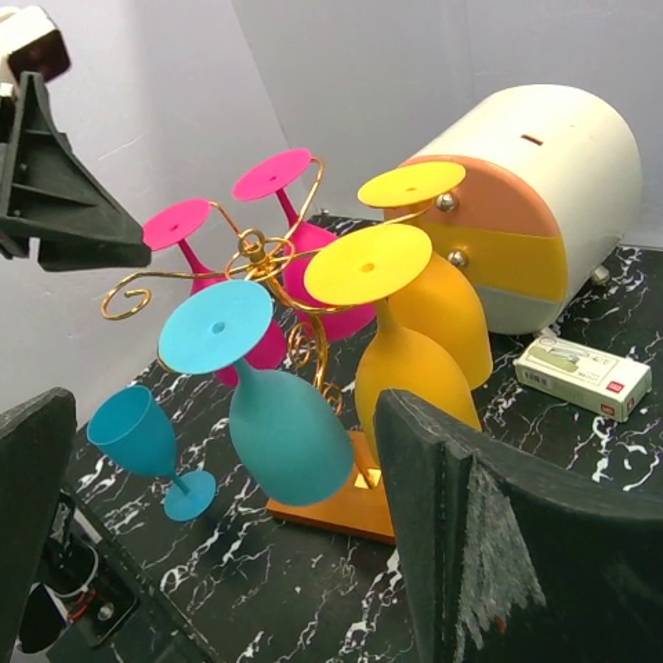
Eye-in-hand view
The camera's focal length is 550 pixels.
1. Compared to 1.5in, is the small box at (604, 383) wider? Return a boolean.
true
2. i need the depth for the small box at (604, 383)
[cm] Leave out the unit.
53.4
